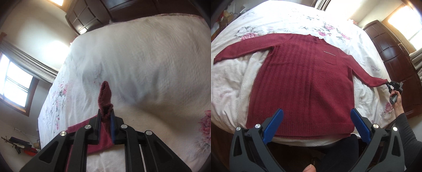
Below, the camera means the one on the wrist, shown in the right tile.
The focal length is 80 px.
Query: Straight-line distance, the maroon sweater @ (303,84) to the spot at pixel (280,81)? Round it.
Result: 9 cm.
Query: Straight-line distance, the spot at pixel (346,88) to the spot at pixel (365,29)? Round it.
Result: 163 cm.
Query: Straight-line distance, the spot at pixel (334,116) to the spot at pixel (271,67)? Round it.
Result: 34 cm.
